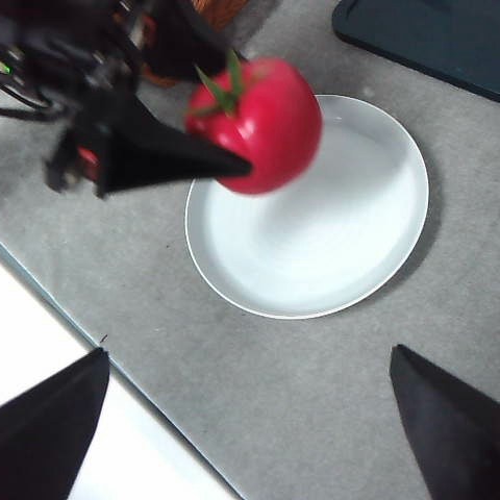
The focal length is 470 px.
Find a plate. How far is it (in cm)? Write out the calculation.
Location: (300, 250)
Endpoints: (212, 286), (416, 144)
Apparent size = √((416 − 212)² + (286 − 144)²) = 249 px
Real size ≈ 18.1 cm
Depth = focal length × real size ÷ apparent size = 470 × 18.1 ÷ 249 = 34.2 cm
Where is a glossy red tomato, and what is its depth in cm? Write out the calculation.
Location: (266, 119)
Endpoints: (225, 71), (292, 178)
Apparent size = √((292 − 225)² + (178 − 71)²) = 126 px
Real size ≈ 7.0 cm
Depth = focal length × real size ÷ apparent size = 470 × 7.0 ÷ 126 = 26.1 cm
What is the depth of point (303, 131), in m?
0.255
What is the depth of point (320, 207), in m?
0.360
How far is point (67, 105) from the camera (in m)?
0.238
